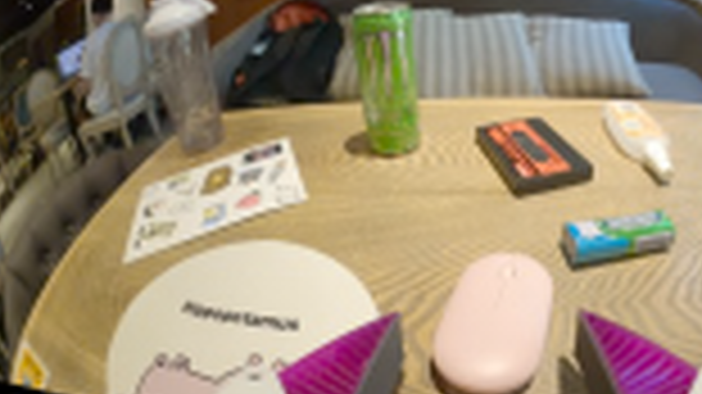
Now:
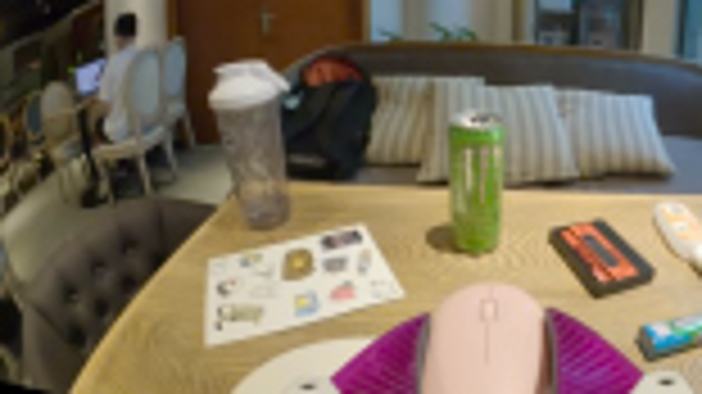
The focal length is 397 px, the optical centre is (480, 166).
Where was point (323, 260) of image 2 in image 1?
[241, 173]
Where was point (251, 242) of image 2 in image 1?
[183, 166]
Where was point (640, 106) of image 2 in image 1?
[614, 31]
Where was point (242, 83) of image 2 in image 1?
[171, 10]
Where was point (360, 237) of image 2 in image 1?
[280, 150]
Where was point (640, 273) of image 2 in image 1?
[574, 170]
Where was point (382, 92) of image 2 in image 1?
[348, 31]
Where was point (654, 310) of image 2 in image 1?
[588, 210]
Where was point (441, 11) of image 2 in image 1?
out of view
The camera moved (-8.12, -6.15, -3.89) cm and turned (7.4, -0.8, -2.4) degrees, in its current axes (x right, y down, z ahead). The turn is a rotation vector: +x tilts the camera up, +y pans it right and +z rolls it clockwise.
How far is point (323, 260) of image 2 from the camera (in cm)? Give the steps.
Same point in image 1: (241, 173)
Lens distortion: too large to triangulate
Depth ≈ 42.2 cm
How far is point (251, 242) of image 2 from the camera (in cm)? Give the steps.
Same point in image 1: (183, 166)
Lens distortion: too large to triangulate
Depth ≈ 44.4 cm
